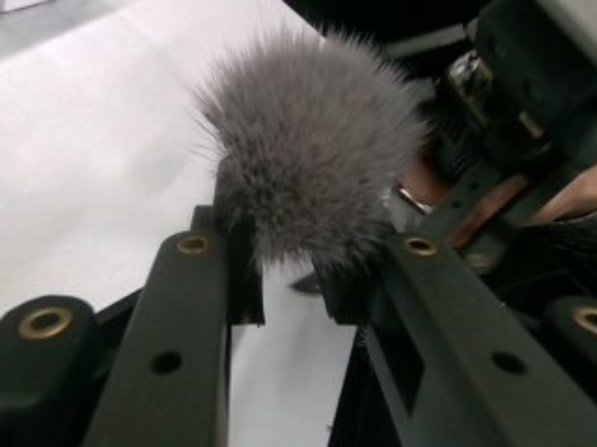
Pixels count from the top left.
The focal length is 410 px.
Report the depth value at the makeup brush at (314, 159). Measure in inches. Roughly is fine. roughly 3 in
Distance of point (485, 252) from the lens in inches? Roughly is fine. roughly 6 in
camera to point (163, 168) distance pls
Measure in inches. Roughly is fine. roughly 9 in
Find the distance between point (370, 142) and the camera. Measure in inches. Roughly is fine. roughly 4 in
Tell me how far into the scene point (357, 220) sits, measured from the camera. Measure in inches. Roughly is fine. roughly 4 in
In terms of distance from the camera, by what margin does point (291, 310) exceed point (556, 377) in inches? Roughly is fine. roughly 8 in
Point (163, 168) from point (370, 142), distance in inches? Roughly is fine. roughly 7 in
